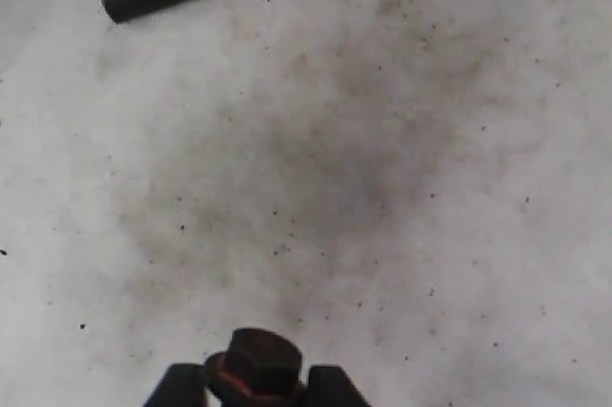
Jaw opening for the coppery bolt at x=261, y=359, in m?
0.013 meters
